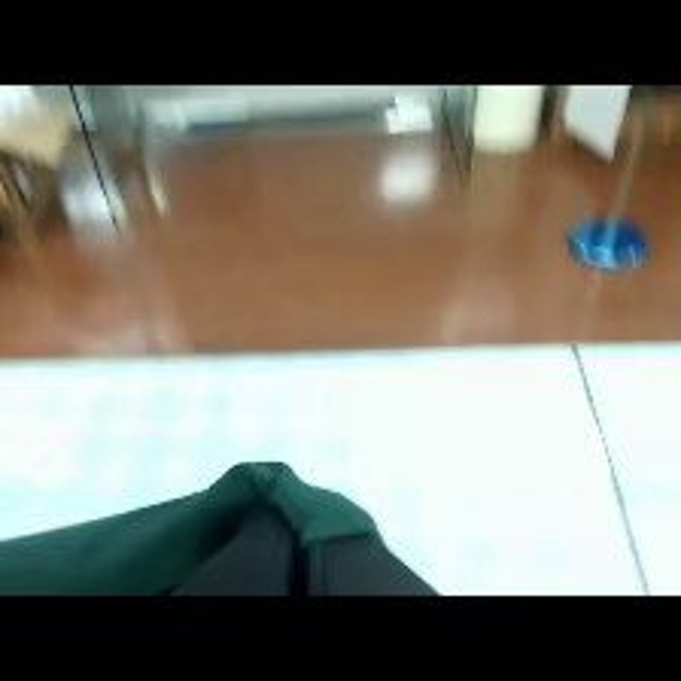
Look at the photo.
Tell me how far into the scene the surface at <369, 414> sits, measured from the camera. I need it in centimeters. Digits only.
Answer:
89.1
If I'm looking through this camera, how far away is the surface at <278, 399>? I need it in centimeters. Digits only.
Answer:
91.9
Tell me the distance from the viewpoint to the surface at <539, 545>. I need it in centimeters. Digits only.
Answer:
74.6
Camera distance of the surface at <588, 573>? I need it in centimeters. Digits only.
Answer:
72.2
